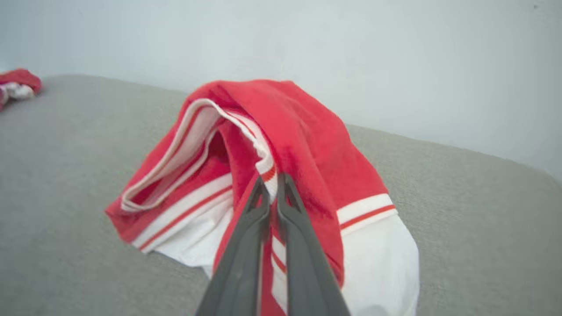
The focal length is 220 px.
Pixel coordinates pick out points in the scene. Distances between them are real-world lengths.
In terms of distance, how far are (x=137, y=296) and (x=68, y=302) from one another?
47mm

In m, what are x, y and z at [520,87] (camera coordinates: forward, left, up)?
(0.406, -0.481, 0.177)

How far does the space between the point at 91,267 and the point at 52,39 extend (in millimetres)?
843

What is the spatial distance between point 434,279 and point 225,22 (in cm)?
57.2

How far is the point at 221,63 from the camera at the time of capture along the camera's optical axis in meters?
0.529

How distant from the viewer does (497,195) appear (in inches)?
10.14

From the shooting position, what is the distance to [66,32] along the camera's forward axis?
1.868 feet

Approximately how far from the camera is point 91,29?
0.547 meters

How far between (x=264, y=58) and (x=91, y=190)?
0.439 meters

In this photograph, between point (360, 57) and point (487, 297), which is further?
point (360, 57)

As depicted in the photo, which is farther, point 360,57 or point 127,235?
point 360,57

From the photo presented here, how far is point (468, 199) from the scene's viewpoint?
0.243 meters

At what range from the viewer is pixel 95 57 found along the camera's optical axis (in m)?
0.599

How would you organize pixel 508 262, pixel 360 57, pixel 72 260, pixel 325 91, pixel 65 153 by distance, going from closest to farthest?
1. pixel 72 260
2. pixel 508 262
3. pixel 65 153
4. pixel 360 57
5. pixel 325 91

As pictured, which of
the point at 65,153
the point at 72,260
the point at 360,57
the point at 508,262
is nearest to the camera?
the point at 72,260

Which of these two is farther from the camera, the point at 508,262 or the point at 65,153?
the point at 65,153

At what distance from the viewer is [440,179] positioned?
0.261 metres

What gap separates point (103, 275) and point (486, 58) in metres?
0.652

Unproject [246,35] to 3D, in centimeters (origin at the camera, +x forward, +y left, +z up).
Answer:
(47.5, 7.8, 31.3)

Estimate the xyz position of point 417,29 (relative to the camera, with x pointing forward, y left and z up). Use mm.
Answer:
(395, -257, 276)

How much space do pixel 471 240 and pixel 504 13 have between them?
42.7 cm

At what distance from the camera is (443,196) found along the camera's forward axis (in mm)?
239

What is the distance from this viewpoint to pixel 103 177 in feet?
0.685
